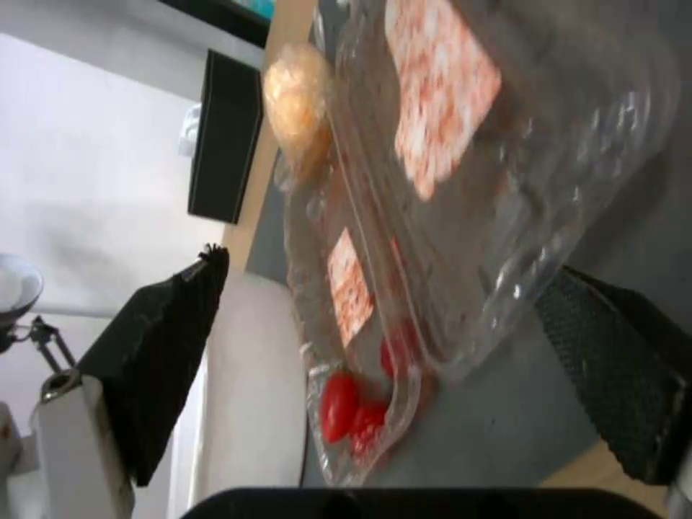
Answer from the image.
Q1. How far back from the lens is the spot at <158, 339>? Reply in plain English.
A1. The spot at <158, 339> sits about 0.085 metres away.

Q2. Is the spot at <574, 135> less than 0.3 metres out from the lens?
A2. yes

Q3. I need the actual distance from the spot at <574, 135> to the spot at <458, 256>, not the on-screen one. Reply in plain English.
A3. 0.061 metres

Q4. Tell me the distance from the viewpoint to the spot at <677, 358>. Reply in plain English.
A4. Its depth is about 0.071 metres.

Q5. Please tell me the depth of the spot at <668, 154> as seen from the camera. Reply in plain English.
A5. The spot at <668, 154> sits about 0.103 metres away.

